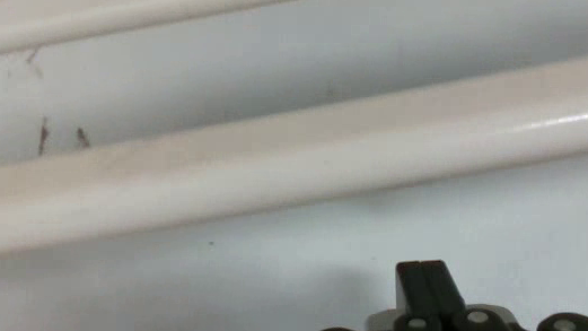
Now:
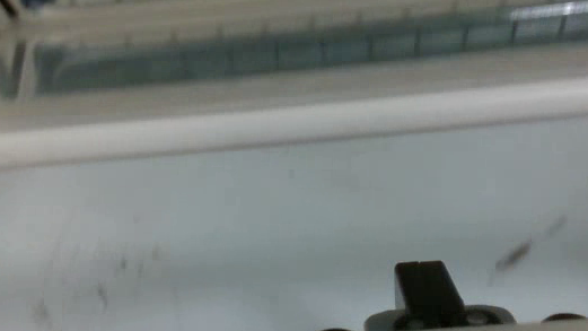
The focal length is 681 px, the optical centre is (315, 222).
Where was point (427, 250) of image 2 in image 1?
out of view
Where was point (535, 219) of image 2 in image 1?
out of view
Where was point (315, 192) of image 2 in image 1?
out of view
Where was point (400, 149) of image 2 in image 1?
out of view
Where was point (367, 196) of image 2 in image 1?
out of view
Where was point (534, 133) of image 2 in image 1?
out of view
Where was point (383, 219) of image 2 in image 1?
out of view
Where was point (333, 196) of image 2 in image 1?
out of view
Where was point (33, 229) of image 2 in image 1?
out of view
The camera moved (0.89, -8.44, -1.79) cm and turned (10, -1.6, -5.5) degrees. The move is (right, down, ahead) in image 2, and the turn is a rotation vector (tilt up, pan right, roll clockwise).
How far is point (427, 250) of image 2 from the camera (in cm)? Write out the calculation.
Same point in image 1: out of view, so can't triangulate
Depth ≈ 29.0 cm
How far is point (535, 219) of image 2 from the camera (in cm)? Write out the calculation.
Same point in image 1: out of view, so can't triangulate
Depth ≈ 29.2 cm
